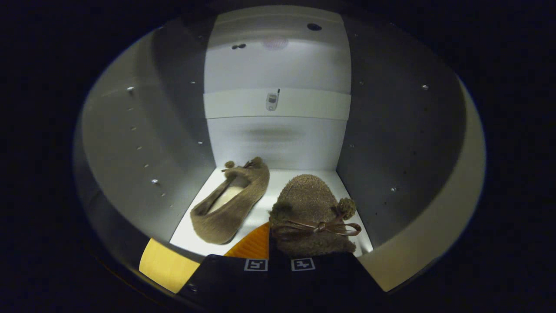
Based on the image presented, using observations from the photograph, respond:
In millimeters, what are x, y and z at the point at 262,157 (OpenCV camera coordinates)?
(-51, -15, 377)

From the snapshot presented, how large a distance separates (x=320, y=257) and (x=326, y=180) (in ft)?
0.992

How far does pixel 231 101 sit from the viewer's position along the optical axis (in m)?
0.294

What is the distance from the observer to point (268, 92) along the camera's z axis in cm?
28.2

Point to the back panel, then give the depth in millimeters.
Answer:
[278,144], 355 millimeters

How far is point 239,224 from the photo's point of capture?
19.7cm

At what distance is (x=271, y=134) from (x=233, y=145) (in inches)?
4.28

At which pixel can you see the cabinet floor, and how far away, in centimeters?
(271, 183), 33.7 centimeters

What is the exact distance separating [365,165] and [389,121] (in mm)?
107

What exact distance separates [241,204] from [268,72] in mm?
308

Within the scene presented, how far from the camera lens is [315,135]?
0.337 metres

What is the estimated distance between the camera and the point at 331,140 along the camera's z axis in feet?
1.122

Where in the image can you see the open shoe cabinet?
(391, 144)

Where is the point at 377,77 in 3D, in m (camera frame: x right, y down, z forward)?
(0.155, -0.158, 0.150)

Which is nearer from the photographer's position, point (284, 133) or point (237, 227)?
point (237, 227)

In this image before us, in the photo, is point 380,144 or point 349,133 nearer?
point 380,144

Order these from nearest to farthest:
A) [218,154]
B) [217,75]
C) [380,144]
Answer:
[380,144], [217,75], [218,154]

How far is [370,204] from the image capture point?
0.649ft

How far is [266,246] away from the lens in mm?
90

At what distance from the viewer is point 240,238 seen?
0.635 feet
